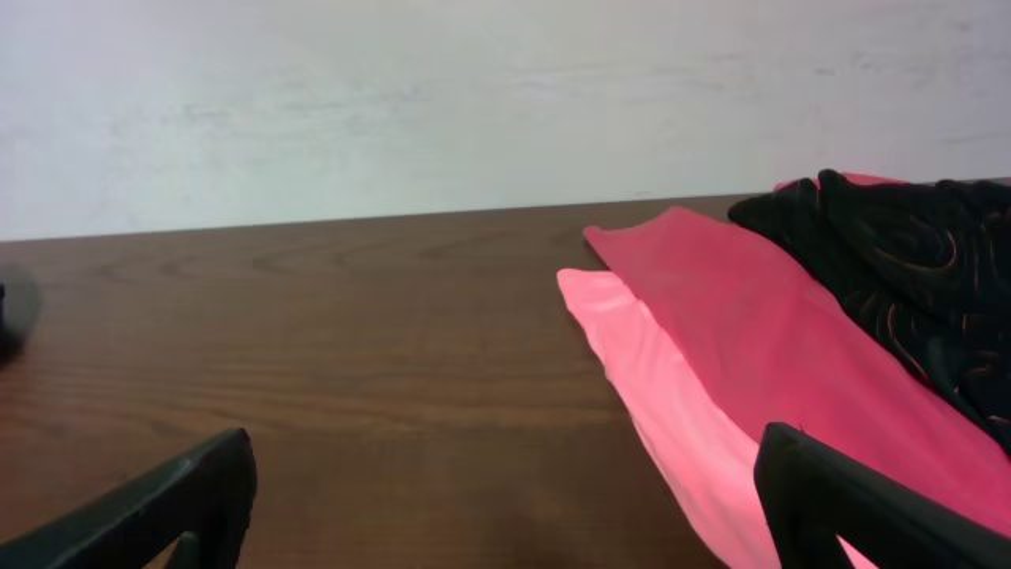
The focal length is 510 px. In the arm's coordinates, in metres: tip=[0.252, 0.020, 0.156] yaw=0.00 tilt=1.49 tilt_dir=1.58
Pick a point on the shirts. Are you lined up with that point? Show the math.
Shirts: at (713, 348)
Spot straight below the gripper: below the image
Gap right in the image ~ 0.127 m
Gap up in the image ~ 0.220 m
Image right, in the arm's axes = (cos(yaw), sin(yaw)) = (cos(0.00), sin(0.00)) = (1.000, 0.000)
Image up, in the arm's axes = (-sin(yaw), cos(yaw)) = (0.000, 1.000)
Move = gap right * image right + gap up * image up = 0.127 * (1.000, 0.000) + 0.220 * (0.000, 1.000) = (0.127, 0.220) m
New position = tip + move = (0.252, 0.020) + (0.127, 0.220) = (0.379, 0.240) m
Distance to move = sqrt(0.127**2 + 0.220**2) = 0.254 m
Lined up (within 0.02 m)? 0.254 >= 0.02, so no
